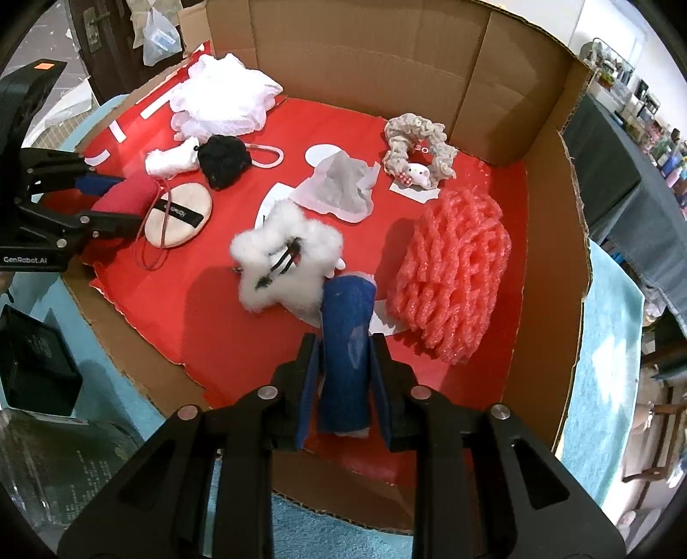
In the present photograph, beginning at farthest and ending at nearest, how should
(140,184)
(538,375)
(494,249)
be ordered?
1. (140,184)
2. (494,249)
3. (538,375)

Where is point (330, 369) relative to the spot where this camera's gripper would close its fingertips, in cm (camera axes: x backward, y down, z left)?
(2.0, 0.5, 0.6)

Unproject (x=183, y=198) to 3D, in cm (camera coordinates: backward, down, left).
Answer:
(-15.3, -5.2, 10.8)

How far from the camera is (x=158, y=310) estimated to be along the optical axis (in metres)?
0.13

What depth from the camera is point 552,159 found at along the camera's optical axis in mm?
119

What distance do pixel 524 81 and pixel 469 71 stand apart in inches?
1.73

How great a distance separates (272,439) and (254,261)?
0.314ft

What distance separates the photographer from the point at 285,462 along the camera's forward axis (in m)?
0.09

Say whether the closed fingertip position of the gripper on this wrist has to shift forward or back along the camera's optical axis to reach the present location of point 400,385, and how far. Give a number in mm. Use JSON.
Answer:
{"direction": "back", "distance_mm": 46}

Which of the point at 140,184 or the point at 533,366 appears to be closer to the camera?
the point at 533,366

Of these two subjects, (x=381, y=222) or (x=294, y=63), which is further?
(x=294, y=63)

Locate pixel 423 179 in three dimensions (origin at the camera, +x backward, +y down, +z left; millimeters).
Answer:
(-171, -66, -57)

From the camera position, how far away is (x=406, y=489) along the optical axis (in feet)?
0.30

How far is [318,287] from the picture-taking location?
13.0 cm

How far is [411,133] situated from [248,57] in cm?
20.0

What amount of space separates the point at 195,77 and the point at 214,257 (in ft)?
0.54

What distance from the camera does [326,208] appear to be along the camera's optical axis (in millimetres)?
163

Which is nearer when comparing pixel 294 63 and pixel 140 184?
pixel 140 184

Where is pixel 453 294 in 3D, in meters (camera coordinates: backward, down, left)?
(-0.103, 0.008, -0.047)

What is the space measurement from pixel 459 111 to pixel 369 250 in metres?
0.14

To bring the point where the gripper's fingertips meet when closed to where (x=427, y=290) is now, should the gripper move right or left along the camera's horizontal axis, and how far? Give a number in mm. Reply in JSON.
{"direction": "right", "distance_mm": 35}

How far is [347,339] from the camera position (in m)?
0.11

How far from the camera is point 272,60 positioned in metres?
0.20

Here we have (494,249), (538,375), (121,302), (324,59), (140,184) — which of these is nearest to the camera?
(538,375)

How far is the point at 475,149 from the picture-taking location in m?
0.19

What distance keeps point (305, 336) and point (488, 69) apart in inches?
8.56

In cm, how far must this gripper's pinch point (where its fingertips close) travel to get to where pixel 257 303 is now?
4.9
